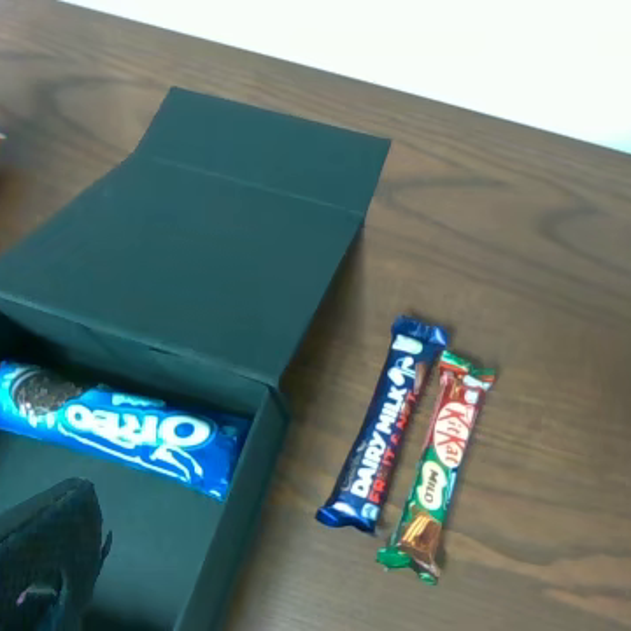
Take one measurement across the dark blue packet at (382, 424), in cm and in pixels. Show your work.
True span ≈ 14.1 cm
Edges: (344, 524), (422, 323)
Apparent span = √((422 - 344)² + (524 - 323)²) = 216 px
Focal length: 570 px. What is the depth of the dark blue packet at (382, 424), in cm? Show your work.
Depth = focal length · true span / apparent span = 570 · 14.1 / 216 = 37.2 cm
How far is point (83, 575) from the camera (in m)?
0.09
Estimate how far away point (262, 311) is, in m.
0.35
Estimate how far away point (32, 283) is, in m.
0.34
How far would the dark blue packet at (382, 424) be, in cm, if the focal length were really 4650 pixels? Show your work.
Depth = focal length · true span / apparent span = 4650 · 14.1 / 216 = 303.5 cm
